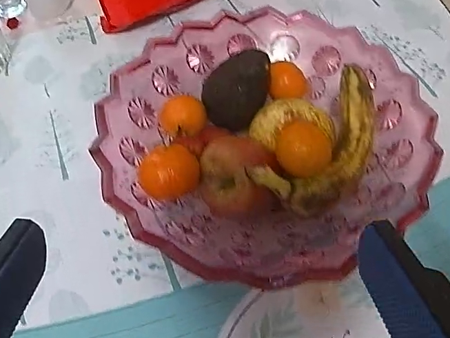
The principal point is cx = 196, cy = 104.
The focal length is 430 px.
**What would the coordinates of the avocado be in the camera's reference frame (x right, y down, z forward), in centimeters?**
(3.2, -1.5, 34.7)

